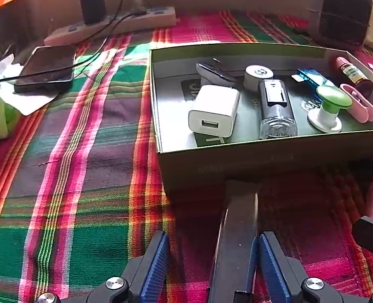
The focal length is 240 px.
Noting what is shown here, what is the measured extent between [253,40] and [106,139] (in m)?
0.282

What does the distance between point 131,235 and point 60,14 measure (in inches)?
23.04

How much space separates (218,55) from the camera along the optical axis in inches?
9.23

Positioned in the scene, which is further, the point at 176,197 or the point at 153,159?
the point at 153,159

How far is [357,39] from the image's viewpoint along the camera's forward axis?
318 millimetres

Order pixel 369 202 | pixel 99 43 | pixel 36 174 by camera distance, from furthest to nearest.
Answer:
pixel 99 43 → pixel 36 174 → pixel 369 202

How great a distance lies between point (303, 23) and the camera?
0.446 meters

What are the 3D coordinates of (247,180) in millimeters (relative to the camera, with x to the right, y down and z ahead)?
(39, 18, 148)

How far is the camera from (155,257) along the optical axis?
95 millimetres

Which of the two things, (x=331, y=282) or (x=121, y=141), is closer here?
(x=331, y=282)

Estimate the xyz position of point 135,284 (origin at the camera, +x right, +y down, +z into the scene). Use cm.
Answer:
(-2.0, 4.8, 7.7)

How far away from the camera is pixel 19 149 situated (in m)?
0.191

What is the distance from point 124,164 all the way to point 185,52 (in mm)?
133

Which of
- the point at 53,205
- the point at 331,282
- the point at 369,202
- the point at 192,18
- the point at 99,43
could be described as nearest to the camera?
the point at 331,282

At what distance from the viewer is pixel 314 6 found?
1.044ft

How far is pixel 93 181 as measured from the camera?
158mm

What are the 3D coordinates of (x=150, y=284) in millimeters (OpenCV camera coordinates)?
(-15, 49, 79)

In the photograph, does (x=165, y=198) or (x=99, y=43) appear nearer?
(x=165, y=198)

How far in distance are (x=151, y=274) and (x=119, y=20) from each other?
0.426 metres

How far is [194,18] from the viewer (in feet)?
1.436

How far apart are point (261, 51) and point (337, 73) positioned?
98 millimetres

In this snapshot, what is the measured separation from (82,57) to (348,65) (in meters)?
0.365

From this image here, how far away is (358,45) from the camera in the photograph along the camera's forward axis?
1.067ft
